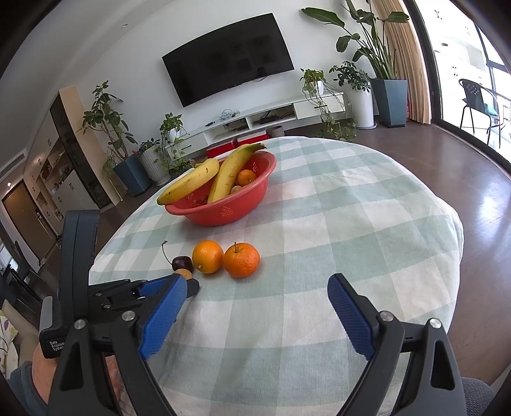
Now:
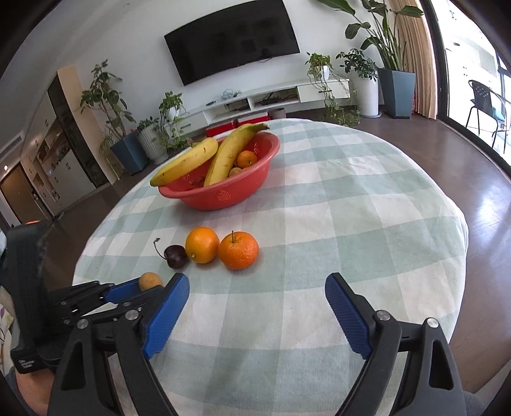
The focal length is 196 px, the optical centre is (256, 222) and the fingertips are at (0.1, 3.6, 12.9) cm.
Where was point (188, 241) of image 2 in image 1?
[195, 254]
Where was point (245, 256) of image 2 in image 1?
[247, 265]
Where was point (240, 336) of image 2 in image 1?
[245, 337]
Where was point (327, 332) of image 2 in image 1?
[326, 328]
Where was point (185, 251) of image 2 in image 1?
[192, 263]
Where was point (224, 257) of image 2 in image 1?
[229, 267]
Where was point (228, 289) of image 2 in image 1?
[233, 296]
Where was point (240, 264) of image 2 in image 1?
[243, 272]
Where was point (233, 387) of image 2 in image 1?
[239, 384]
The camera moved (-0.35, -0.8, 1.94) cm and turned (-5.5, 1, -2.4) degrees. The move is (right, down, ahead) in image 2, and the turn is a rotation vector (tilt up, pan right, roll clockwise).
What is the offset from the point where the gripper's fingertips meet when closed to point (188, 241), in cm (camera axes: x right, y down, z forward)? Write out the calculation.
In image 1: (195, 254)
Lens distortion: small
With the camera's turn undone = (195, 254) rotated by (5.5, -1, 2.4) degrees = (191, 232)
Parallax in y = 232 - 241 = -9 px, too small to triangulate
Depth ~ 20.2 cm
Right of the camera ~ -7.3 cm
Down from the camera ~ 2.1 cm
From the fingertips = (right, down, depth) - fingertips = (-7.3, 2.1, 20.2) - (0.1, 3.6, 12.9) = (-7.4, -1.5, 7.3) cm
Between the fingers? no
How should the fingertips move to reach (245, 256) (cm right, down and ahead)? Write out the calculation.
In image 1: (247, 265)
Lens distortion: small
With the camera's turn undone = (247, 265) rotated by (5.5, -1, 2.4) degrees = (242, 245)
Parallax in y = 245 - 256 = -11 px
Pixels from centre = 245 - 222 = 23 px
Depth = (focal length * move down - pixels from centre * move ahead) / parallax = (196 * (-0.8) - 23 * 1.94) / (-11) = (-156.8 - 44.62) / (-11) = -201.42 / (-11) = 18.3 cm
Right of the camera = (x - centre x) * depth / focal length = (245 - 256) * 18.3 / 196 = -1.0 cm
Down from the camera = (y - centre y) * depth / focal length = (256 - 222) * 18.3 / 196 = 3.2 cm
From the fingertips = (right, down, depth) - fingertips = (-1.0, 3.2, 18.3) - (0.1, 3.6, 12.9) = (-1.1, -0.4, 5.4) cm
Between the fingers? no
